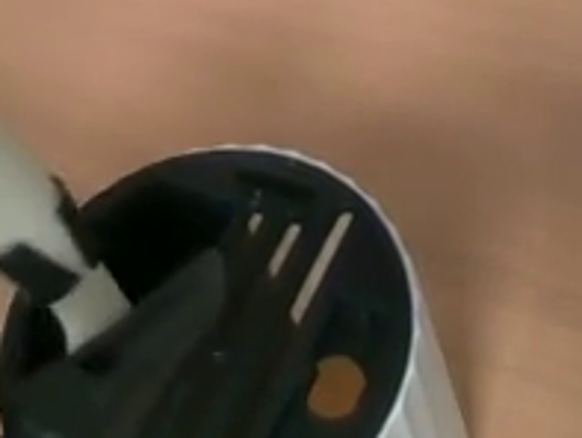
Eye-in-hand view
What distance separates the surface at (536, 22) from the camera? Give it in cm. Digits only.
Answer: 62.1
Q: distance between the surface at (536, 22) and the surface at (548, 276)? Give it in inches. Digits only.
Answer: 7.3
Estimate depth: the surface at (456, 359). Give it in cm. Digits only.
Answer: 51.4
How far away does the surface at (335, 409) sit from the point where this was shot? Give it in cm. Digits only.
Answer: 31.1
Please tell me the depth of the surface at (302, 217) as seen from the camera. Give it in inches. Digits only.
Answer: 13.4
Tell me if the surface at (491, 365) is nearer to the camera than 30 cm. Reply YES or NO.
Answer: NO.
